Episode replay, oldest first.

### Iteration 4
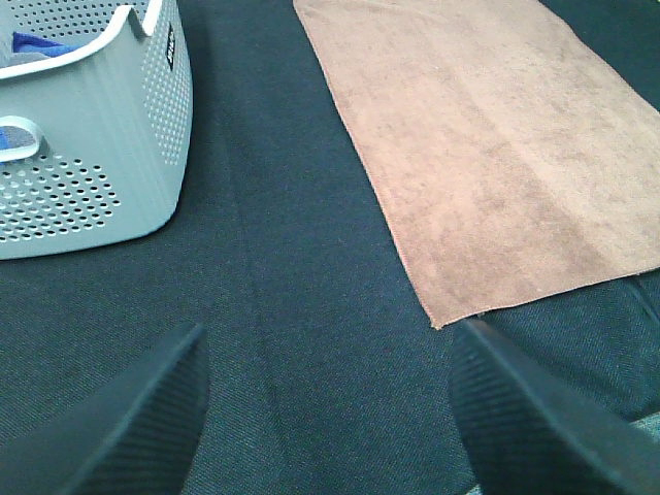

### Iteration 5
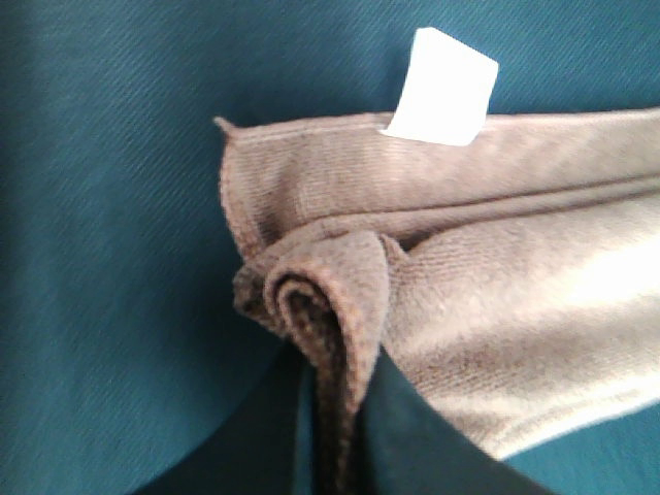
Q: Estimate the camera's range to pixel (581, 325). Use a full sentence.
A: From the viewpoint of this photo, pixel (581, 325) is 16.7 centimetres away.
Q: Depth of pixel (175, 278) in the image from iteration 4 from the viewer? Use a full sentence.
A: The estimated depth of pixel (175, 278) in the image from iteration 4 from the camera is 42.8 centimetres.
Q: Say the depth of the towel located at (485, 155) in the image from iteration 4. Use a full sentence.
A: Looking through the camera, the towel located at (485, 155) in the image from iteration 4 is about 51.5 centimetres away.
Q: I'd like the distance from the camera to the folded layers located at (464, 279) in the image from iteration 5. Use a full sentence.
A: Along the camera's viewing axis, the folded layers located at (464, 279) in the image from iteration 5 is 15.0 centimetres out.
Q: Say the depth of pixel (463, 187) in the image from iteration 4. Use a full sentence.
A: The camera's distance to pixel (463, 187) in the image from iteration 4 comes out to 48.8 centimetres.
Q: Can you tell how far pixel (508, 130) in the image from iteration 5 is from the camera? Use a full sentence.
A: The depth of pixel (508, 130) in the image from iteration 5 is 16.4 centimetres.
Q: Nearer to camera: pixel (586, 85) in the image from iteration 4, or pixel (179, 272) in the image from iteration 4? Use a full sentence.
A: Out of pixel (586, 85) in the image from iteration 4 and pixel (179, 272) in the image from iteration 4, closest to the camera is pixel (179, 272) in the image from iteration 4.
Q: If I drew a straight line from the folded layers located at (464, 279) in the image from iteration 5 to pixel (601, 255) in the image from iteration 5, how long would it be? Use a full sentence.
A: distance from the folded layers located at (464, 279) in the image from iteration 5 to pixel (601, 255) in the image from iteration 5 is roughly 5.2 centimetres
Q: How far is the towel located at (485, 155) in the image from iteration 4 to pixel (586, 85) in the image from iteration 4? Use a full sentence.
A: The Euclidean distance from the towel located at (485, 155) in the image from iteration 4 to pixel (586, 85) in the image from iteration 4 measures 17.6 centimetres.
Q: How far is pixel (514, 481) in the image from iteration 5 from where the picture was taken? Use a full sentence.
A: The depth of pixel (514, 481) in the image from iteration 5 is 6.1 centimetres.
